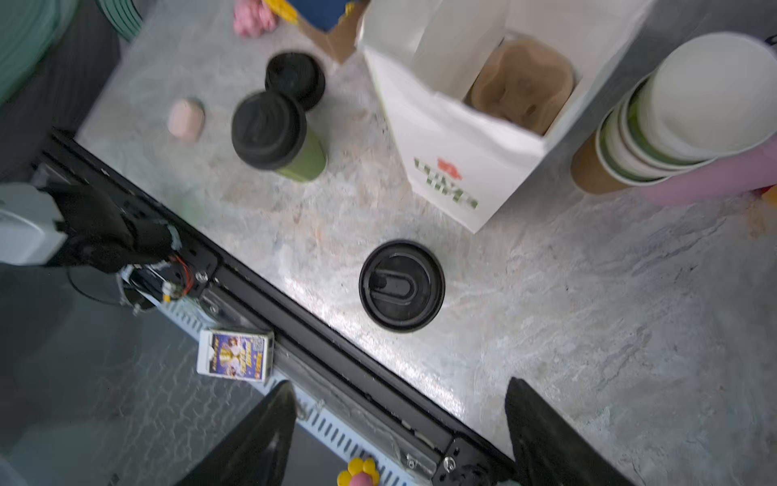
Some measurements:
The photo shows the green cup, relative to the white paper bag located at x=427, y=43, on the left.
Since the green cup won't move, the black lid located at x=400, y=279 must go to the left in the image to meet it.
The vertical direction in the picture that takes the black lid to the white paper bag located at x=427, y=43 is up.
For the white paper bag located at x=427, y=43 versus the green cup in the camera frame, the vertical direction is up.
